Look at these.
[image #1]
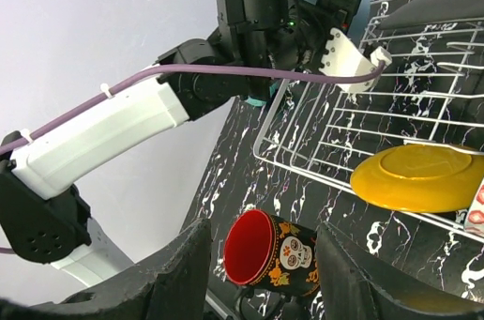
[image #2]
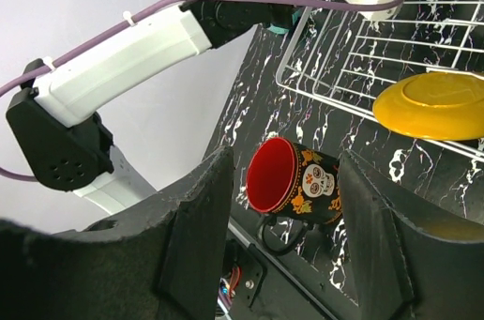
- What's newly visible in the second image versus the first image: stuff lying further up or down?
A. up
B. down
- B
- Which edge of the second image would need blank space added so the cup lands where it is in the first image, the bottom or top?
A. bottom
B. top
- B
